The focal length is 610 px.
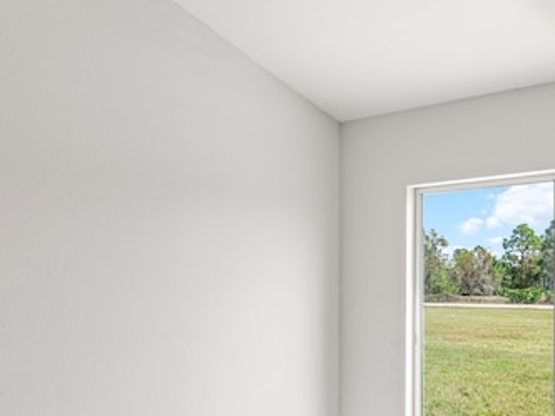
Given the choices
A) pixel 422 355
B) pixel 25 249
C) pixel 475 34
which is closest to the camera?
pixel 25 249

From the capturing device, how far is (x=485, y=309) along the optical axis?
3684 millimetres

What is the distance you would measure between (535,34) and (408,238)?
1466mm

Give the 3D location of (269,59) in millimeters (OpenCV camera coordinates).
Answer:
(-41, -864, 3693)

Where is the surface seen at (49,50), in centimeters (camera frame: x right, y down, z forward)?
(-99, -67, 276)

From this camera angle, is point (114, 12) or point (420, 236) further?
point (420, 236)

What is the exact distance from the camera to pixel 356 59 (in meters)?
3.52

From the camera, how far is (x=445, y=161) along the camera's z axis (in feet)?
12.5

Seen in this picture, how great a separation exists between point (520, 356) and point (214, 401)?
1.80 m

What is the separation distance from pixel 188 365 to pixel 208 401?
0.83ft

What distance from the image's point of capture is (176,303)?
315 cm

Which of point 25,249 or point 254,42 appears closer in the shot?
point 25,249

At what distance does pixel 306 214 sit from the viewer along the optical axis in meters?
4.02

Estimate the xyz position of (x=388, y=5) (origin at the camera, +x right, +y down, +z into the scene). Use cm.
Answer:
(53, -96, 302)

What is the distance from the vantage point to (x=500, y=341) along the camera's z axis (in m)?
3.59

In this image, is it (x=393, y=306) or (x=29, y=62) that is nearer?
(x=29, y=62)

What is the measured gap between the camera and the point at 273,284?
3.72 metres

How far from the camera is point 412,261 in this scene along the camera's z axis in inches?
156

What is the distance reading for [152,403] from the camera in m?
2.97

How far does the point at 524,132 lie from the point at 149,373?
2435 mm

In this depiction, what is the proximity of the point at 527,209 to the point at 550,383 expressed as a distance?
101cm

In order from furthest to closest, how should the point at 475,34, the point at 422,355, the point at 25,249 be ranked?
the point at 422,355 → the point at 475,34 → the point at 25,249

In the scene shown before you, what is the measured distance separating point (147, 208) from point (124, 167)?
0.74ft
